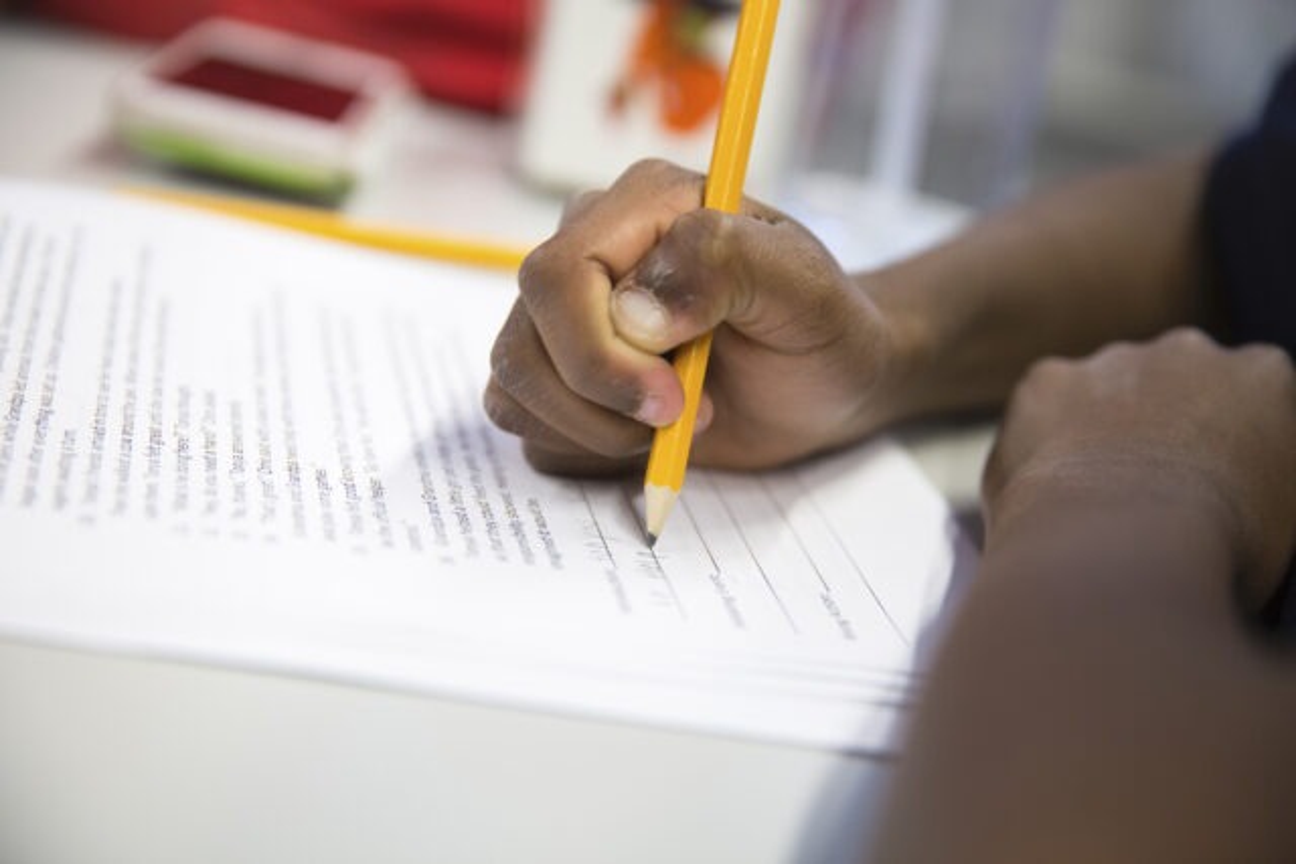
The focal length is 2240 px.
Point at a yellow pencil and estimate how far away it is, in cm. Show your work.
Pixel: (347, 227)
Edge pixels: (124, 191), (521, 260)
Size in the image = sqrt((521 - 124)^2 + (260 - 191)^2) = 403 px
Physical size ≈ 13.0 cm
Depth = focal length * physical size / size in the image = 2240 * 13.0 / 403 = 72.3 cm
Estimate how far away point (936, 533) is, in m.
0.61
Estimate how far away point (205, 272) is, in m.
0.66
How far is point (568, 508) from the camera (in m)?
0.57
